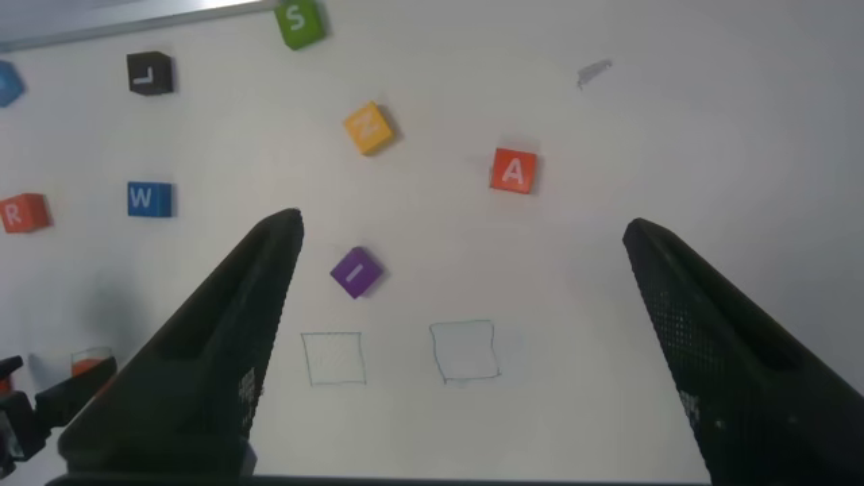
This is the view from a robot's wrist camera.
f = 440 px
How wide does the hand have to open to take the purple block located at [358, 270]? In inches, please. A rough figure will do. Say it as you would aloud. One inch.
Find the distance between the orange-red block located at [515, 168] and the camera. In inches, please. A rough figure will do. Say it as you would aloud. Thirteen inches.
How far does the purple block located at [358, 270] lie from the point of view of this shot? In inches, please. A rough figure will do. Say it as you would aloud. Fourteen inches.
